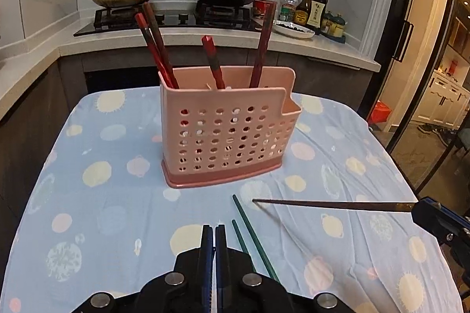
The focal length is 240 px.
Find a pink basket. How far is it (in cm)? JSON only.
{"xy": [220, 136], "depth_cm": 28.3}
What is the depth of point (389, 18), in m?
0.704
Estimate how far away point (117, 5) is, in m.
0.759
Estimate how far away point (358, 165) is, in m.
0.404
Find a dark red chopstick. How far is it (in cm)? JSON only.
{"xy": [140, 20], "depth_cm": 21.7}
